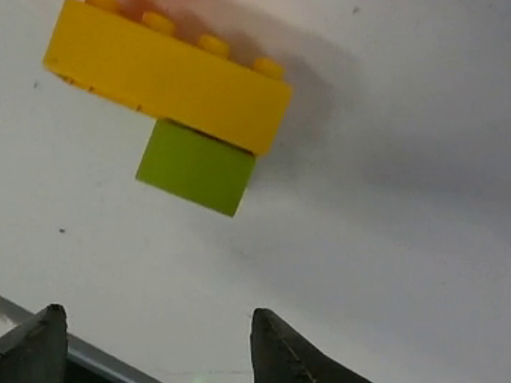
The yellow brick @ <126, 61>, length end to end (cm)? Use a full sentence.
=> In the real world, the longest dimension of the yellow brick @ <126, 61> is about 6.3 centimetres.
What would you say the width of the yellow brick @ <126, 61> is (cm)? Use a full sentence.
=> The span of the yellow brick @ <126, 61> from edge to edge is 2.0 centimetres.
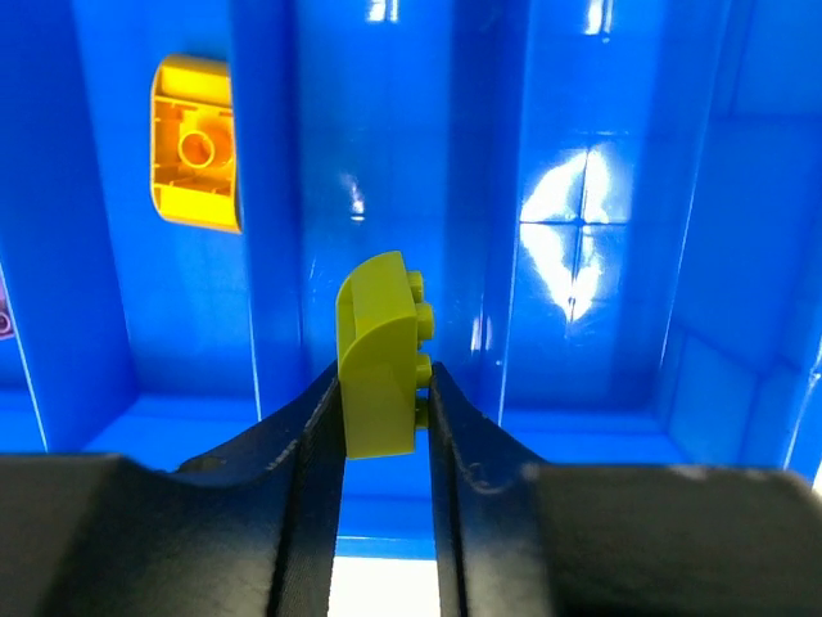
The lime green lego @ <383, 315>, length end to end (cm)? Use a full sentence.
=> In the real world, the longest dimension of the lime green lego @ <383, 315> is about 5.6 centimetres.
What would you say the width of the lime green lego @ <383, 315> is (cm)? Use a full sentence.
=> The span of the lime green lego @ <383, 315> from edge to edge is 2.4 centimetres.
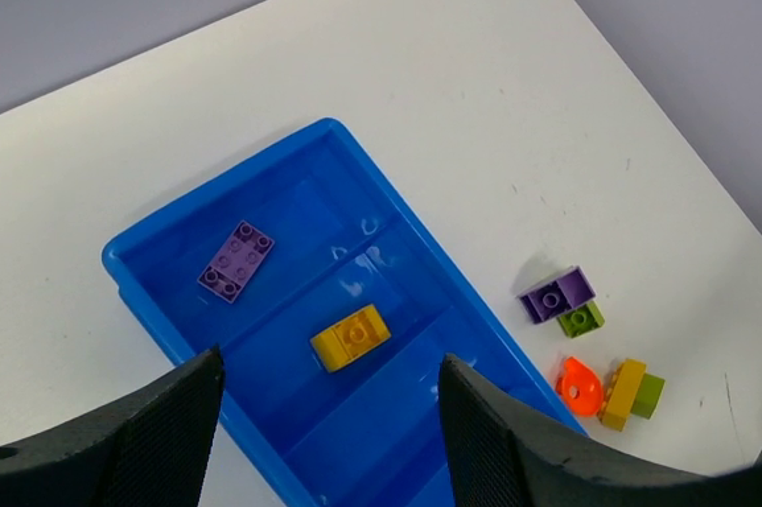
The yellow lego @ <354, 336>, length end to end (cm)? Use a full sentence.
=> In the real world, the longest dimension of the yellow lego @ <354, 336> is about 6.0 centimetres.
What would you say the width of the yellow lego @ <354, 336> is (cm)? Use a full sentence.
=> The span of the yellow lego @ <354, 336> from edge to edge is 3.2 centimetres.
